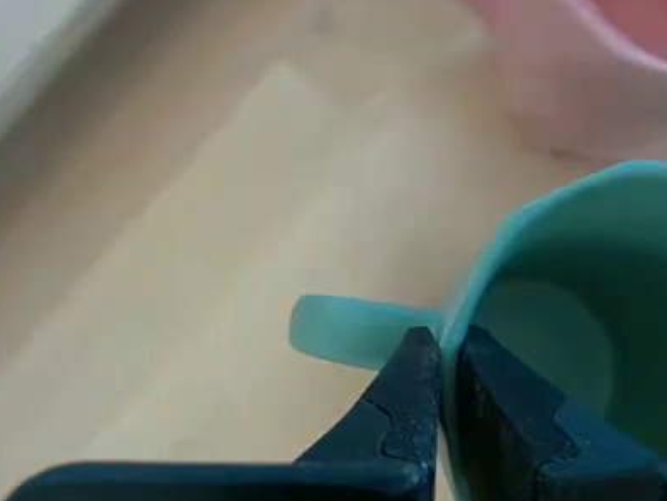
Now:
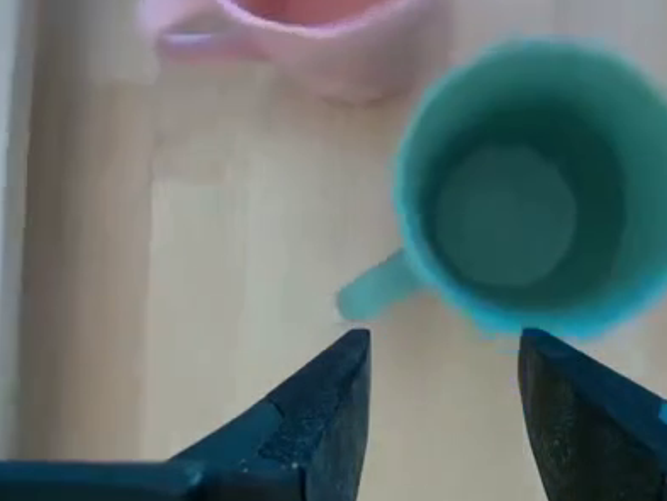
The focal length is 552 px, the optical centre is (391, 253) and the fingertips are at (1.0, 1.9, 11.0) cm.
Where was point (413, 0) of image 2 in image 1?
out of view
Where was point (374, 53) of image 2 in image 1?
[619, 106]
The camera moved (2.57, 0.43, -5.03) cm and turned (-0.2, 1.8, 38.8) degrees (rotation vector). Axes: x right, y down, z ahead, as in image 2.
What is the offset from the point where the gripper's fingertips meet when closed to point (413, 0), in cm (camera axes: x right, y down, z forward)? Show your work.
In image 1: out of view, so can't triangulate
Depth by eye ≈ 16.3 cm
Right of the camera = (x - centre x) · depth / focal length = (413 - 391) · 16.3 / 552 = 0.6 cm
Down from the camera = (y - centre y) · depth / focal length = (0 - 253) · 16.3 / 552 = -7.5 cm
From the fingertips = (right, down, depth) - fingertips = (0.6, -7.5, 16.3) - (1.0, 1.9, 11.0) = (-0.4, -9.4, 5.3) cm
Between the fingers? no
